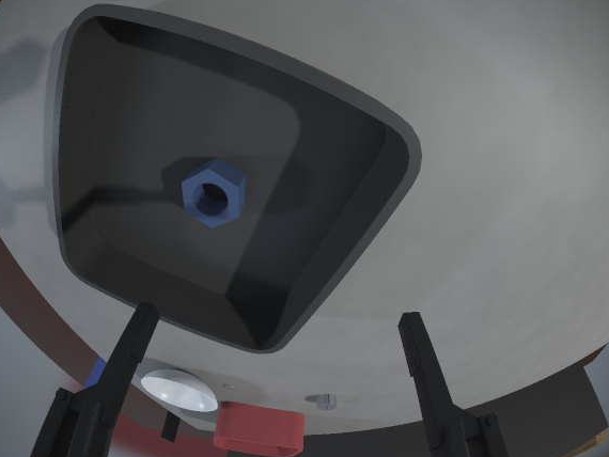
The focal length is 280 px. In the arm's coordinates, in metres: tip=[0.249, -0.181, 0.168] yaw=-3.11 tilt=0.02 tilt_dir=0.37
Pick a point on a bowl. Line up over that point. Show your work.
Bowl: at (178, 391)
Spot straight below the gripper: (290, 200)
Error right in the picture ≈ -0.195 m
Error up in the picture ≈ -0.366 m
Picture right, in the arm's axes = (cos(yaw), sin(yaw)) = (cos(-3.11), sin(-3.11)) = (-1.000, -0.032)
Picture up, in the arm's axes = (-sin(yaw), cos(yaw)) = (0.032, -1.000)
Move = error right × picture right + error up × picture up = -0.195 × (-1.000, -0.032) + (-0.366) × (0.032, -1.000) = (0.183, 0.372) m
Goal = tip + move = (0.249, -0.181) + (0.183, 0.372) = (0.432, 0.191) m
Distance to move = √(0.183² + 0.372²) = 0.415 m
Lined up before moving (within 0.02 m)? 0.415 ≥ 0.02, so no
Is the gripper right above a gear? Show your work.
Gear: at (326, 402)
Spot straight below the gripper: (290, 200)
Error right in the picture ≈ 0.051 m
Error up in the picture ≈ -0.334 m
Picture right, in the arm's axes = (cos(yaw), sin(yaw)) = (cos(-3.11), sin(-3.11)) = (-1.000, -0.032)
Picture up, in the arm's axes = (-sin(yaw), cos(yaw)) = (0.032, -1.000)
Move = error right × picture right + error up × picture up = 0.051 × (-1.000, -0.032) + (-0.334) × (0.032, -1.000) = (-0.062, 0.332) m
Goal = tip + move = (0.249, -0.181) + (-0.062, 0.332) = (0.187, 0.151) m
Distance to move = √((-0.062)² + 0.332²) = 0.338 m
Lined up (within 0.02 m)? 0.338 ≥ 0.02, so no
